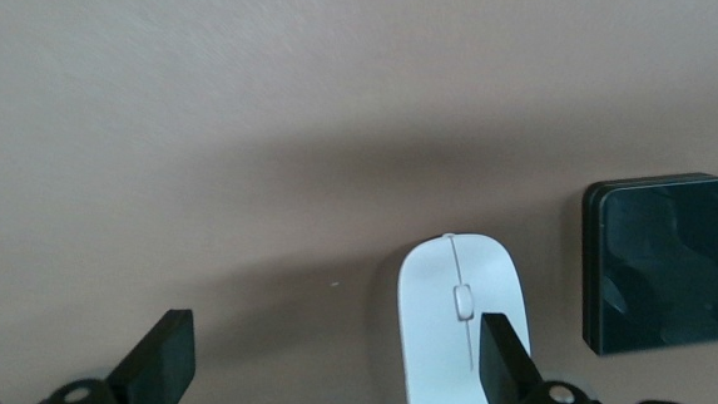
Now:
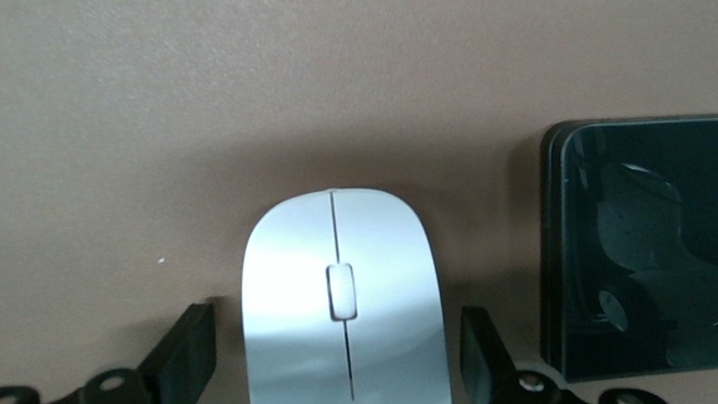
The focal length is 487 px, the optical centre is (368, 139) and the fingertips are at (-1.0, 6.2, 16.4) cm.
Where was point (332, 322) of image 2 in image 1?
[458, 322]
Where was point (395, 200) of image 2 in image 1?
[492, 241]
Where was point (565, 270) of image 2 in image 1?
[601, 281]
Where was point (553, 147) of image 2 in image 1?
[592, 203]
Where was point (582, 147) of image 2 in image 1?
[614, 204]
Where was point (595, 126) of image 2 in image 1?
[623, 189]
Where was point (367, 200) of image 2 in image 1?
[475, 241]
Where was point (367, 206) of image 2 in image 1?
[475, 246]
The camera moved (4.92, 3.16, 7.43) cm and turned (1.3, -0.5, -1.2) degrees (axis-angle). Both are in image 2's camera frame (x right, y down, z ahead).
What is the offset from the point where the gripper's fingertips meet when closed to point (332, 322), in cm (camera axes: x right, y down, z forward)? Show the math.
Match in image 1: (458, 322)
Lens distortion: small
With the camera's turn undone = (458, 322) rotated by (-1.3, 0.5, 1.2) degrees = (459, 337)
Shift in x = 459 − 332 = 127 px
Pixels from centre = 459 − 368 = 91 px
Depth = (focal length × move right − pixels from centre × move ahead) ÷ shift = (487 × 4.92 − 91 × 7.43) ÷ 127 = (2396.04 − 676.13) ÷ 127 = 1719.91 ÷ 127 = 13.5 cm
Right of the camera = (x − centre x) × depth ÷ focal length = (332 − 368) × 13.5 ÷ 487 = -1.0 cm
Down from the camera = (y − centre y) × depth ÷ focal length = (322 − 139) × 13.5 ÷ 487 = 5.1 cm
Offset = (right, down, depth) − fingertips = (-1.0, 5.1, 13.5) − (-1.0, 6.2, 16.4) = (0.0, -1.1, -2.9) cm
If I closed now, would that point be between the fingertips? maybe
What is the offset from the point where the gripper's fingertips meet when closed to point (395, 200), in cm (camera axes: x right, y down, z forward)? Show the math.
Match in image 1: (492, 241)
Lens distortion: small
With the camera's turn undone = (492, 241) rotated by (-1.3, 0.5, 1.2) degrees = (495, 255)
Shift in x = 495 − 395 = 100 px
Pixels from centre = 495 − 368 = 127 px
Depth = (focal length × move right − pixels from centre × move ahead) ÷ shift = (487 × 4.92 − 127 × 7.43) ÷ 100 = (2396.04 − 943.61) ÷ 100 = 1452.43 ÷ 100 = 14.5 cm
Right of the camera = (x − centre x) × depth ÷ focal length = (395 − 368) × 14.5 ÷ 487 = 0.8 cm
Down from the camera = (y − centre y) × depth ÷ focal length = (200 − 139) × 14.5 ÷ 487 = 1.8 cm
Offset = (right, down, depth) − fingertips = (0.8, 1.8, 14.5) − (-1.0, 6.2, 16.4) = (1.8, -4.4, -1.9) cm
If I closed now, would that point be between the fingertips? no
